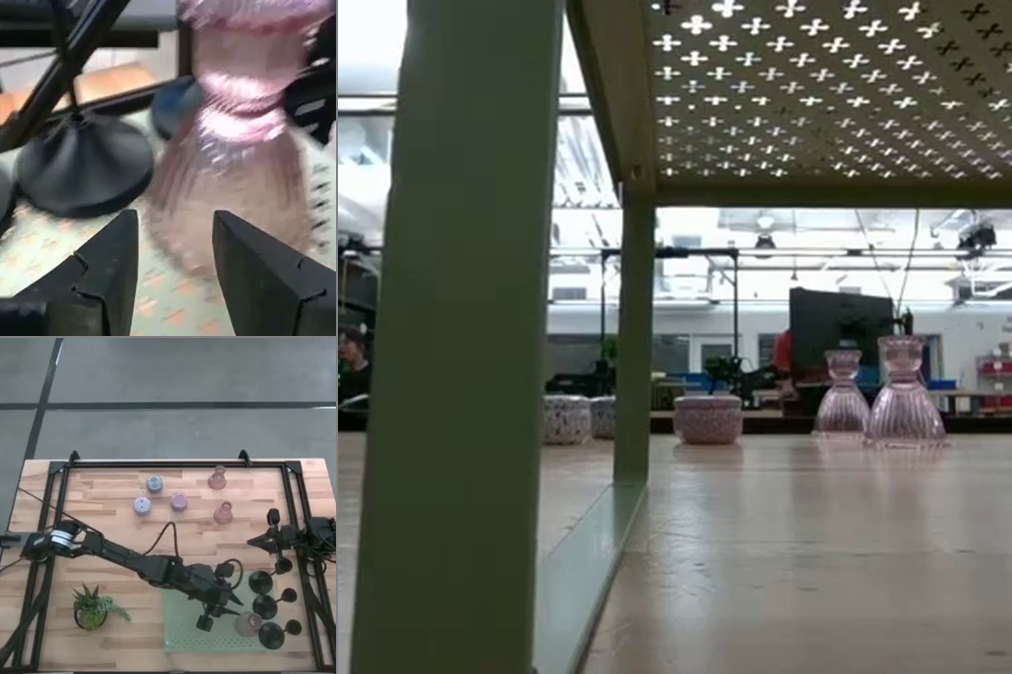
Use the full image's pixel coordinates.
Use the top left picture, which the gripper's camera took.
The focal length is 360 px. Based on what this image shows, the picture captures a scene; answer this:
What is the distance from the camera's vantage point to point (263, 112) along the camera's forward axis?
119 mm

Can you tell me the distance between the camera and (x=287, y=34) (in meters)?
0.099

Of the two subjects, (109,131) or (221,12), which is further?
(109,131)

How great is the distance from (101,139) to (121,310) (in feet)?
0.327

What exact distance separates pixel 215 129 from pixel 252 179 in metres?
0.021

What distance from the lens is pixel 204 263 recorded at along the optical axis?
5.35 inches

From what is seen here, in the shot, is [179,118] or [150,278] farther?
[179,118]

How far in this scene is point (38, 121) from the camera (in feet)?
1.106

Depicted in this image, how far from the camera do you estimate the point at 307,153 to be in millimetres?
184

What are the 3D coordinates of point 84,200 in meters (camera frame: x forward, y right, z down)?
(0.152, -0.036, 0.014)

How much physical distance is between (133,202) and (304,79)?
0.391 m

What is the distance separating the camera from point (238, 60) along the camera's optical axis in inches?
4.15

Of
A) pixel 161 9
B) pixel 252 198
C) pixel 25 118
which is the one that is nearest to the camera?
pixel 252 198

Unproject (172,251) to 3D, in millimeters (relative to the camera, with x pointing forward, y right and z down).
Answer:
(142, 1, 33)

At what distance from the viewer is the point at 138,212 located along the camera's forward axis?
0.523 ft

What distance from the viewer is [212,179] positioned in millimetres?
128
